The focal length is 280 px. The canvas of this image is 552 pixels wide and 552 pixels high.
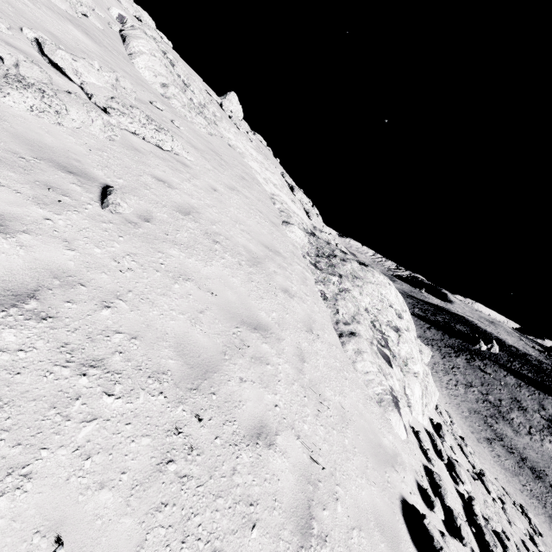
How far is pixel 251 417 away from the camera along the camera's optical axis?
3.87m

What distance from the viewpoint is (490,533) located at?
797cm

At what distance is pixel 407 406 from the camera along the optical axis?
989 cm

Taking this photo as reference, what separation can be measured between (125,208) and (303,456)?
4.98 m

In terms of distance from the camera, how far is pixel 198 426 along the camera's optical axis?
3.26m

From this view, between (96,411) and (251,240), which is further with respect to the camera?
(251,240)

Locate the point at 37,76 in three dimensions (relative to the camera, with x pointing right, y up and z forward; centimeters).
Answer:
(-488, 408, 564)

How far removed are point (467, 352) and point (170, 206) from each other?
234 feet

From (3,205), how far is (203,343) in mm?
3097

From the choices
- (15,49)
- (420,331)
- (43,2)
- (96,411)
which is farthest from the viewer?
(420,331)

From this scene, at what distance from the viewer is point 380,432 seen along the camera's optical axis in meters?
6.70

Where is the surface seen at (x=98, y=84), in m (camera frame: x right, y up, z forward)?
(-4.71, 5.10, 7.33)

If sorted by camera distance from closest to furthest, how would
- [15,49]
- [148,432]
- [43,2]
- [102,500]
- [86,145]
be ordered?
1. [102,500]
2. [148,432]
3. [86,145]
4. [15,49]
5. [43,2]

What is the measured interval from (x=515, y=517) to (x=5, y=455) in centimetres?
2332

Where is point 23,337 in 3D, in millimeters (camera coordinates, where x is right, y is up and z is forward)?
(-2433, -595, 2662)

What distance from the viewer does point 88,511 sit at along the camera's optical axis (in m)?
2.17

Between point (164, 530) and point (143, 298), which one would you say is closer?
point (164, 530)

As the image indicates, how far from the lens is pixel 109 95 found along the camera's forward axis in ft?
24.1

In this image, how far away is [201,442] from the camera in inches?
124

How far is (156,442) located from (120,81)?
35.5ft

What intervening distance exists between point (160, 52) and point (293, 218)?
11647 millimetres

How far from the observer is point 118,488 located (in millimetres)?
2389

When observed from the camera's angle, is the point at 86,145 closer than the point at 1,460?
No
